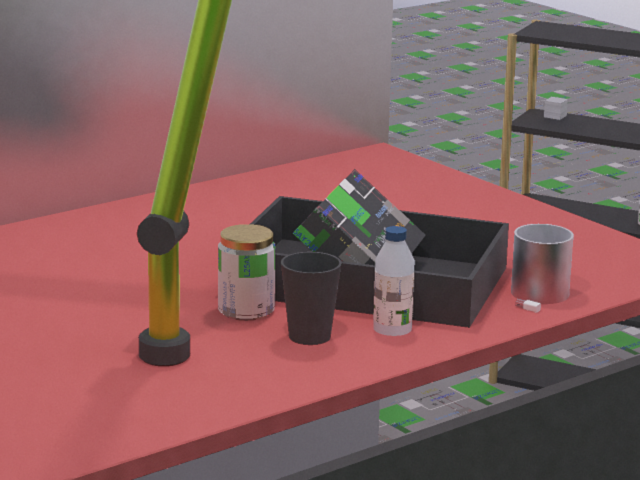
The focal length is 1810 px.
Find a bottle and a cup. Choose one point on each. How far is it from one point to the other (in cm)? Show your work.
Bottle: at (394, 285), depth ≈ 257.4 cm
Cup: at (310, 295), depth ≈ 252.7 cm
Difference in the image plane ≈ 12.0 cm
Depth difference = 257.4 - 252.7 = 4.7 cm
Total distance = sqrt(difference in the image plane^2 + depth difference^2) = sqrt(12.0^2 + 4.7^2) = 12.9 cm
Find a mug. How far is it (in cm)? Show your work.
Position in the image: (542, 263)
Edge pixels: (513, 261), (570, 265)
Size in pixels = sqrt((570 - 513)^2 + (265 - 261)^2) = 57 px
True size ≈ 8.5 cm
Depth = focal length * true size / size in pixels = 1810 * 8.5 / 57 = 269.9 cm
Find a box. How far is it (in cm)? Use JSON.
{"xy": [354, 222], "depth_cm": 272.5}
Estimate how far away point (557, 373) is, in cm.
461.8
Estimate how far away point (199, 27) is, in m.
2.319
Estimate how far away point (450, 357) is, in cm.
253.3
